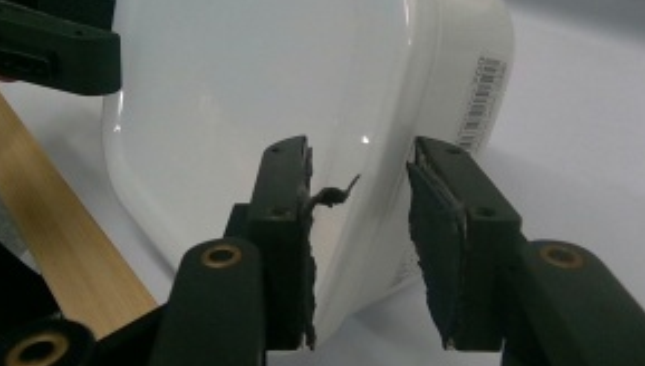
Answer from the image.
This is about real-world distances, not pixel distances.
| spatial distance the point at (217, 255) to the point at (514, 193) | 13.4 cm |
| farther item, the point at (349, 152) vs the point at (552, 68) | The point at (552, 68) |
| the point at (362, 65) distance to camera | 9.7 cm |
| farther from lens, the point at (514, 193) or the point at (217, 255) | The point at (514, 193) |
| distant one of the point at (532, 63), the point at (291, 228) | The point at (532, 63) |
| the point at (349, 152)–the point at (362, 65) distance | 1.8 cm |
